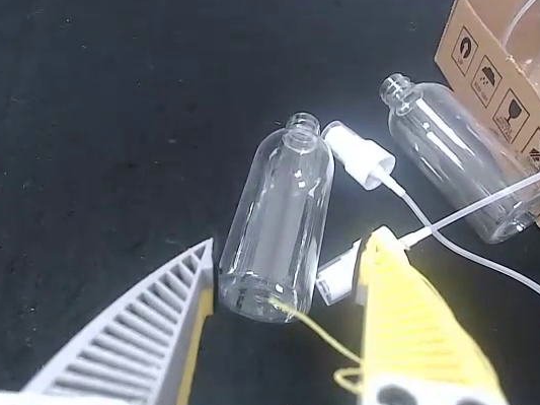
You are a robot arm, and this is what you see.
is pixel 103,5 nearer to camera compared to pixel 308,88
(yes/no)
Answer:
No.
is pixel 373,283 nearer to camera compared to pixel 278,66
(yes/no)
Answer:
Yes.
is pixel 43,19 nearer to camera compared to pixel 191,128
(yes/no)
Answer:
No.
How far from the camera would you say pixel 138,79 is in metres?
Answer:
0.340 metres.
